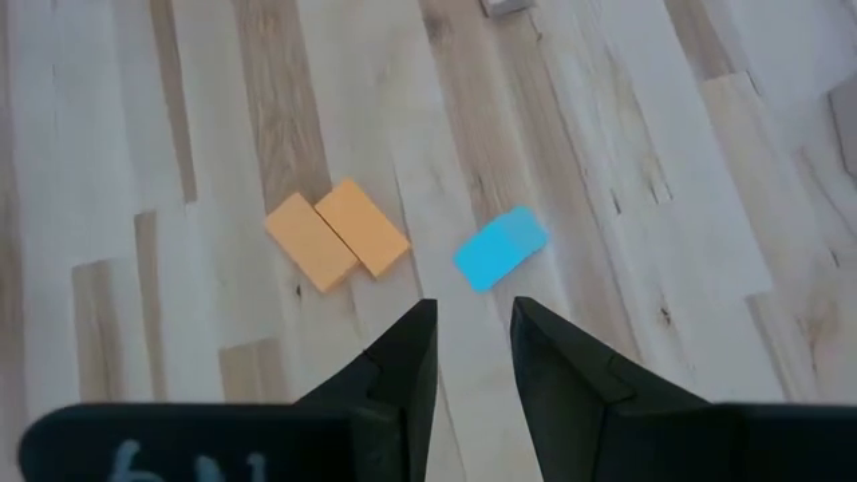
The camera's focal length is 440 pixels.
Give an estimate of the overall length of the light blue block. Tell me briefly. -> 2.3 inches or so.
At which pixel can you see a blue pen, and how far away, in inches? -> I don't see any blue pen in this image.
